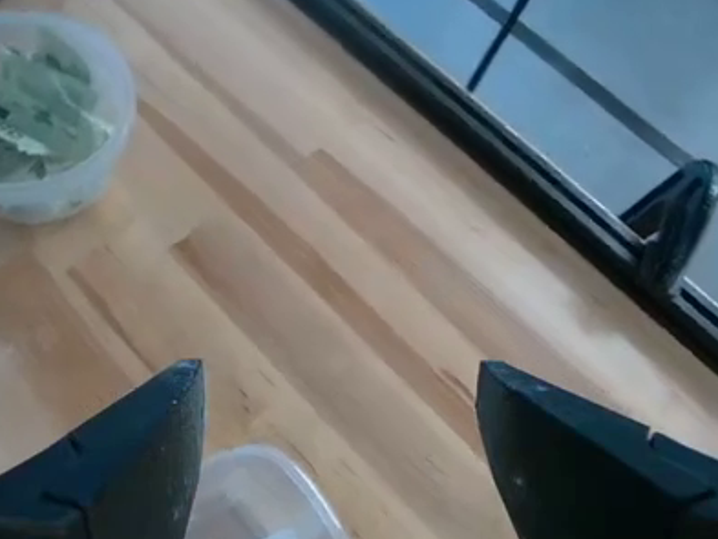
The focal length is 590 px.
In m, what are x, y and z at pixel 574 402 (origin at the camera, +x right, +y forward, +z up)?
(0.031, 0.089, -0.019)

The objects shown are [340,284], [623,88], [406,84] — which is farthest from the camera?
[623,88]

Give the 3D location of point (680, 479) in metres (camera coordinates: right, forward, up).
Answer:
(0.034, 0.067, -0.023)

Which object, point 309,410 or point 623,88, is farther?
point 623,88

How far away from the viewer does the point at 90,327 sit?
0.270 m

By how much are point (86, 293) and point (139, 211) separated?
53mm

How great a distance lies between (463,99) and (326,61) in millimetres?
90

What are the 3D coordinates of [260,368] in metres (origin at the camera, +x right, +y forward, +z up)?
(-0.048, 0.285, -0.048)

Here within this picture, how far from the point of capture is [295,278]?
1.020 feet

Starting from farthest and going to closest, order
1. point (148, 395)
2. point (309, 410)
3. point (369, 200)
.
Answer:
point (369, 200) > point (309, 410) > point (148, 395)

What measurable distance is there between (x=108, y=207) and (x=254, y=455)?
0.531ft

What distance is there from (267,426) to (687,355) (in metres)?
0.242

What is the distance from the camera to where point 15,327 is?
0.260 m

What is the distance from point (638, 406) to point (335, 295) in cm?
17.2

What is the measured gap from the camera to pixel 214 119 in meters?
0.343

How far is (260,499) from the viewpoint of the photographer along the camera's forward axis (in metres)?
0.258

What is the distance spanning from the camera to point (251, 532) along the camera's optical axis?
250mm

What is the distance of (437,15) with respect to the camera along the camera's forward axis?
5.605 ft

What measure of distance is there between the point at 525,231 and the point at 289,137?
15.0 cm

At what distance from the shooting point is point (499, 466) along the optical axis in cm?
9.9

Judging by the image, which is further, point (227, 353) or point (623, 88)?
point (623, 88)

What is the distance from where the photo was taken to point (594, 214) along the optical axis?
363mm

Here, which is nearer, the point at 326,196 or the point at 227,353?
the point at 227,353
